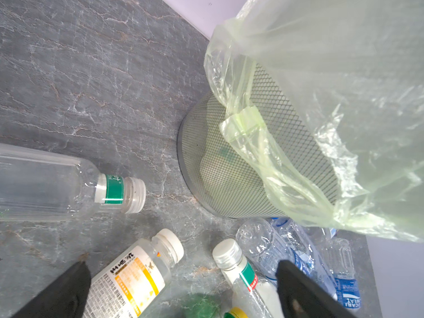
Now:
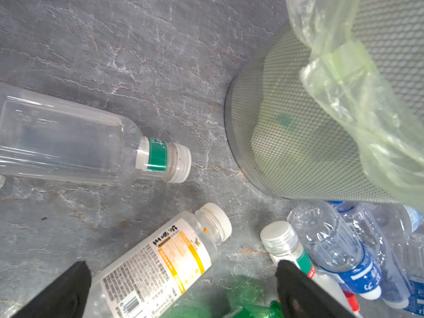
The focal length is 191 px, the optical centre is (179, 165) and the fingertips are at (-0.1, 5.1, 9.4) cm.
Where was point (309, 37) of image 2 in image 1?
[224, 100]
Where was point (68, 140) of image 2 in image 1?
[27, 183]
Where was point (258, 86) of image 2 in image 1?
[204, 123]
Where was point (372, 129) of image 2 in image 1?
[267, 167]
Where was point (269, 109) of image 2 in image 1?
[213, 143]
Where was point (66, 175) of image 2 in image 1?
[25, 215]
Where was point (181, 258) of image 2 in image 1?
[136, 282]
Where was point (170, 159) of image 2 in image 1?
[126, 192]
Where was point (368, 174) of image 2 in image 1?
[269, 198]
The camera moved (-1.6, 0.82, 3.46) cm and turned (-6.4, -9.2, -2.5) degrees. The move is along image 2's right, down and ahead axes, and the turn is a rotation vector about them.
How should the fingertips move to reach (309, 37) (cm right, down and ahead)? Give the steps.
Same point in image 1: (224, 100)
Lens distortion: small
Without the rotation = (224, 100) rotated by (6.4, 9.2, 2.5) degrees = (265, 74)
Parallax in x = 265 − 309 = -44 px
Pixels from centre = 265 − 179 = 86 px
Depth = (focal length × move right − pixels from centre × move ahead) ÷ parallax = (191 × (-1.6) − 86 × 3.46) ÷ (-44) = (-305.6 − 297.56) ÷ (-44) = -603.16 ÷ (-44) = 13.7 cm
Right of the camera ≈ 9.4 cm
Down from the camera ≈ -8.6 cm
Offset = (right, down, depth) − fingertips = (9.4, -8.6, 13.7) − (-0.1, 5.1, 9.4) = (9.5, -13.7, 4.3) cm
Between the fingers? no
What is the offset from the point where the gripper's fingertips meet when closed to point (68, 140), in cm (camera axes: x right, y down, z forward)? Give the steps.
Same point in image 1: (27, 183)
Lens distortion: small, but non-square pixels can throw off triangulation
Depth by eye ≈ 14.2 cm
Right of the camera ≈ -8.3 cm
Down from the camera ≈ -1.7 cm
Offset = (right, down, depth) − fingertips = (-8.3, -1.7, 14.2) − (-0.1, 5.1, 9.4) = (-8.2, -6.8, 4.8) cm
Between the fingers? no
